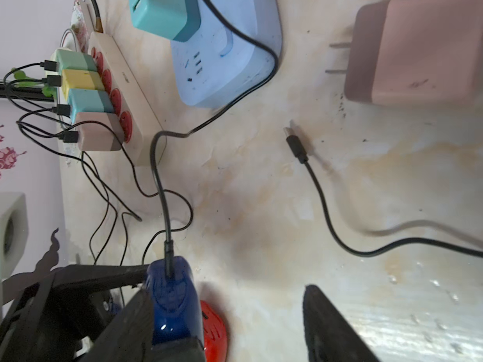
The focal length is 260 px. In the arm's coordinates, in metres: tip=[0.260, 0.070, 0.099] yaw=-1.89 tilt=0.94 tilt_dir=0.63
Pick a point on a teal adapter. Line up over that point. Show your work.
Teal adapter: at (162, 5)
Spot straight below the gripper: (344, 250)
Offset right in the picture ≈ -0.094 m
Offset up in the picture ≈ 0.149 m
Picture right, in the arm's axes = (cos(yaw), sin(yaw)) = (cos(-1.89), sin(-1.89)) = (-0.314, -0.949)
Picture up, in the arm's axes = (-sin(yaw), cos(yaw)) = (0.949, -0.314)
Move = offset right × picture right + offset up × picture up = -0.094 × (-0.314, -0.949) + 0.149 × (0.949, -0.314) = (0.171, 0.042) m
Target = tip + move = (0.260, 0.070) + (0.171, 0.042) = (0.431, 0.112) m
Length of the move = √(0.171² + 0.042²) = 0.176 m
Lined up already (within 0.02 m)? 0.176 ≥ 0.02, so no
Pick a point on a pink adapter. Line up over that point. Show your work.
Pink adapter: at (422, 46)
Spot straight below the gripper: (344, 250)
Offset right in the picture ≈ 0.045 m
Offset up in the picture ≈ 0.093 m
Picture right, in the arm's axes = (cos(yaw), sin(yaw)) = (cos(-1.89), sin(-1.89)) = (-0.314, -0.949)
Picture up, in the arm's axes = (-sin(yaw), cos(yaw)) = (0.949, -0.314)
Move = offset right × picture right + offset up × picture up = 0.045 × (-0.314, -0.949) + 0.093 × (0.949, -0.314) = (0.074, -0.072) m
Target = tip + move = (0.260, 0.070) + (0.074, -0.072) = (0.334, -0.002) m
Length of the move = √(0.074² + (-0.072)²) = 0.103 m
Lined up already (within 0.02 m)? 0.103 ≥ 0.02, so no
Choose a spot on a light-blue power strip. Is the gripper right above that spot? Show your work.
Light-blue power strip: at (227, 34)
Spot straight below the gripper: (344, 250)
Offset right in the picture ≈ -0.062 m
Offset up in the picture ≈ 0.130 m
Picture right, in the arm's axes = (cos(yaw), sin(yaw)) = (cos(-1.89), sin(-1.89)) = (-0.314, -0.949)
Picture up, in the arm's axes = (-sin(yaw), cos(yaw)) = (0.949, -0.314)
Move = offset right × picture right + offset up × picture up = -0.062 × (-0.314, -0.949) + 0.130 × (0.949, -0.314) = (0.143, 0.018) m
Target = tip + move = (0.260, 0.070) + (0.143, 0.018) = (0.403, 0.088) m
Length of the move = √(0.143² + 0.018²) = 0.144 m
Lined up (within 0.02 m)? 0.144 ≥ 0.02, so no
